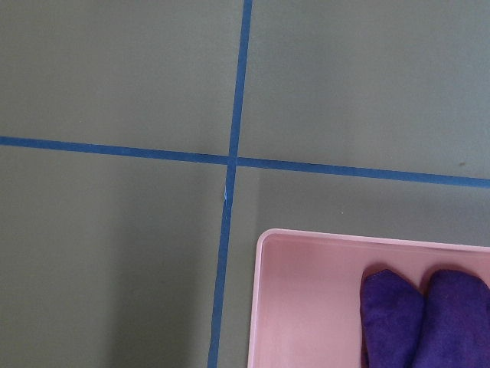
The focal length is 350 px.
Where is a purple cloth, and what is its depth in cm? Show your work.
Pixel: (392, 306)
Edges: (361, 318), (421, 318)
Apparent size = 421 − 361 = 60 px
Actual size ≈ 5.7 cm
Distance = focal length × actual size ÷ apparent size = 350 × 5.7 ÷ 60 = 33.2 cm
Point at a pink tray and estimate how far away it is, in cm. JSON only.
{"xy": [305, 326], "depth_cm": 37.8}
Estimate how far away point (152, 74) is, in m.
0.412
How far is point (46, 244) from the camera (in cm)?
38.9
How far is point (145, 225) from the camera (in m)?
0.392
